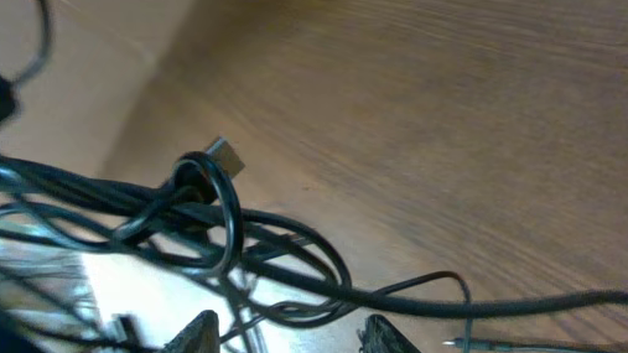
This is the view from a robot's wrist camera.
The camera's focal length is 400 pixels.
Need to know the nearer one: the point at <535, 328> or the point at <352, 352>. point at <535, 328>
Judging from the image, how far is the point at <572, 291> from the point at <48, 40>? Give it in centimetres. Digits only. 78.7
What's the camera-distance offset of the point at <209, 128> beyond the point at <592, 41>? Give it in centimetres. Digits only. 28.8
